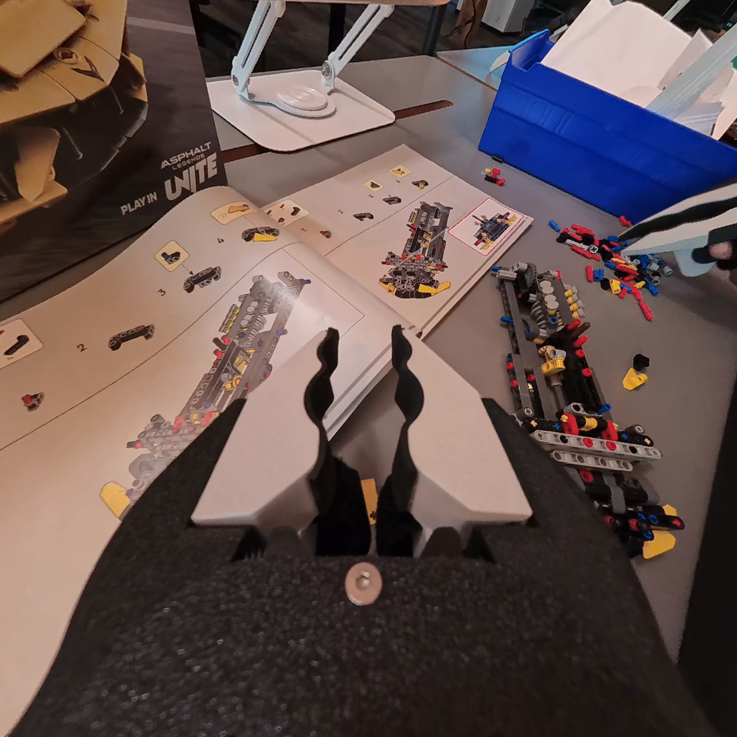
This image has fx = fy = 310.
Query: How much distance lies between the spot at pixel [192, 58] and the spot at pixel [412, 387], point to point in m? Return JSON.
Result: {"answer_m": 0.281}
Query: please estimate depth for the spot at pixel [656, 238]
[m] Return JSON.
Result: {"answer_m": 0.313}
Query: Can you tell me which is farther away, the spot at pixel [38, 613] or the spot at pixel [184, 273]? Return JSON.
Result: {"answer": "spot at pixel [184, 273]"}
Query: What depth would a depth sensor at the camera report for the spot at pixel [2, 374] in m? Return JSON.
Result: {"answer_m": 0.173}
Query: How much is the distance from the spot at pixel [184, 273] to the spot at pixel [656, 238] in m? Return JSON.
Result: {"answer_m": 0.435}
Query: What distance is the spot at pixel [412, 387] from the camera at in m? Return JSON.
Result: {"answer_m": 0.102}
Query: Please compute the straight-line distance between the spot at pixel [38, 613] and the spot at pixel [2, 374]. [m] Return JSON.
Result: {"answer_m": 0.128}
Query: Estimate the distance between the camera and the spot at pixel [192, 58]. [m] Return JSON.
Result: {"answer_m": 0.213}
